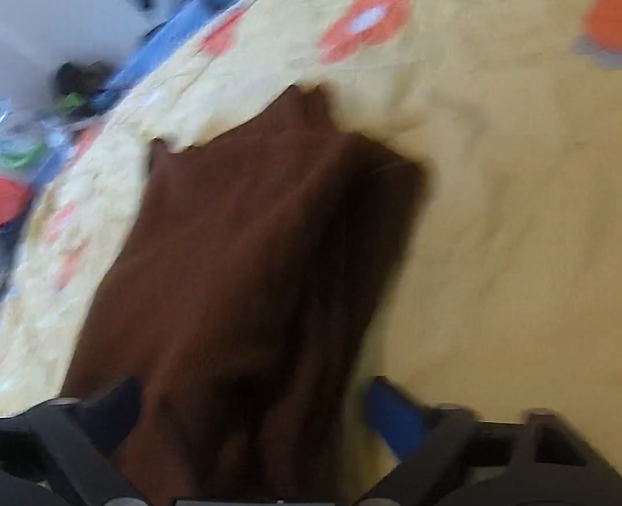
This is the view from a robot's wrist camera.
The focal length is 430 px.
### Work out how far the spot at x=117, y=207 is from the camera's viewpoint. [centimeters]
Approx. 45.2 centimeters

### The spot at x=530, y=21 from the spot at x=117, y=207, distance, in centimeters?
Approx. 43.5 centimeters

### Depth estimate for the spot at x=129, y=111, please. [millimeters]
Approx. 673 millimeters

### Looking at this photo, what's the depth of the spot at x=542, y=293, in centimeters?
Approx. 13.0 centimeters

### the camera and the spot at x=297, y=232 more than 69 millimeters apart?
Yes

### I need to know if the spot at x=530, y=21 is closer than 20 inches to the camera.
Yes

